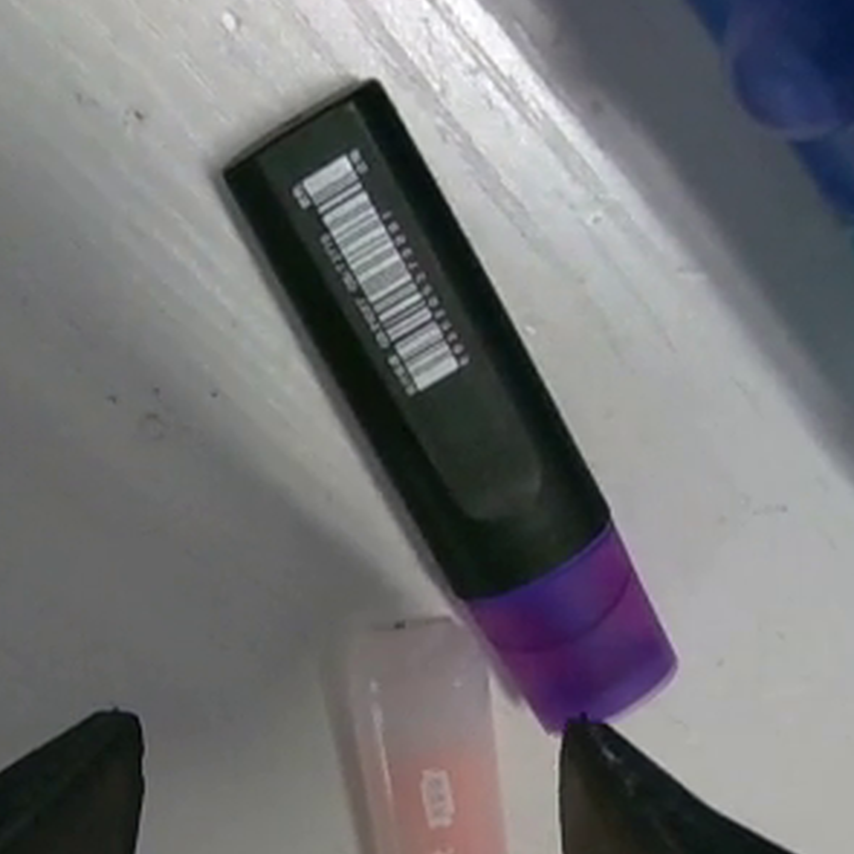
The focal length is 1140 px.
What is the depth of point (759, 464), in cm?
19.0
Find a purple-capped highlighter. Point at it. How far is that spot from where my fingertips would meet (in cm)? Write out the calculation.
Where the fingertips would meet: at (342, 723), depth ≈ 14.9 cm
Purple-capped highlighter: at (369, 253), depth ≈ 14.7 cm
Forward = object depth − fingertip depth = 14.7 − 14.9 = -0.2 cm
Right of the fingertips ≈ 0.3 cm
Down from the fingertips ≈ -6.1 cm
Straight-line distance = √(forward² + right² + down²) = √((-0.2)² + 0.3² + (-6.1)²) = 6.1 cm
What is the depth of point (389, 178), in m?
0.144
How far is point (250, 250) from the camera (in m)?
0.159
